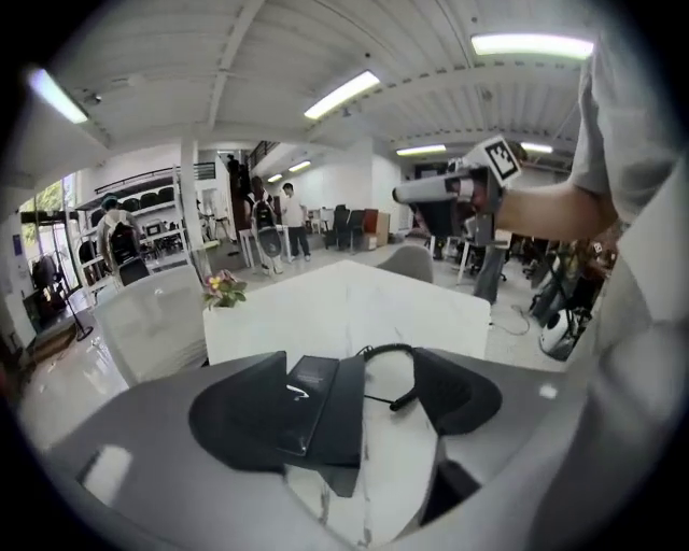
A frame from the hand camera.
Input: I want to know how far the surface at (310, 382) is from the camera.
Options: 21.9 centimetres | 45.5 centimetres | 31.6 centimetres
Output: 21.9 centimetres
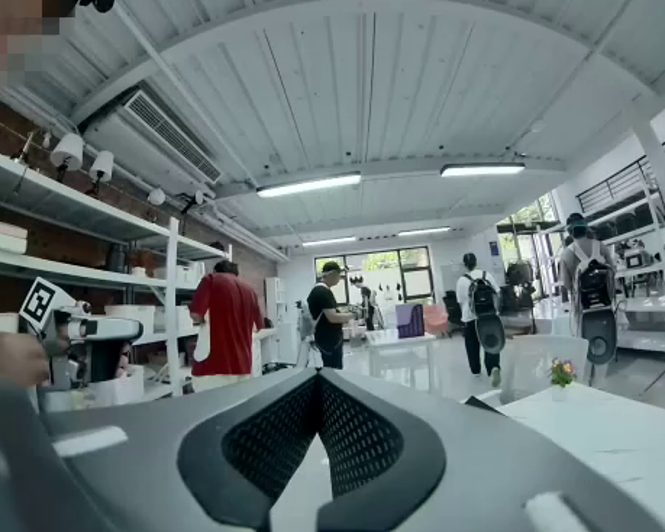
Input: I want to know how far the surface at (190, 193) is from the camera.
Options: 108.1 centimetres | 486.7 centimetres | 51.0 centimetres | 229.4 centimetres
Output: 229.4 centimetres
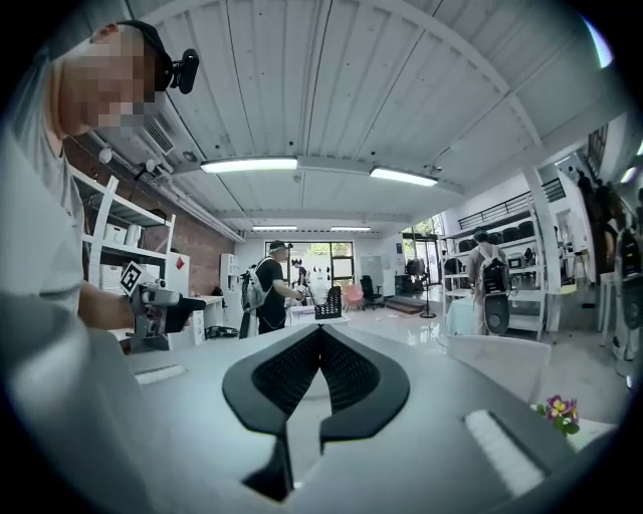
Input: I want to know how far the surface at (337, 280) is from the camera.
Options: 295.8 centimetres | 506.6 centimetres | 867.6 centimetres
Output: 506.6 centimetres
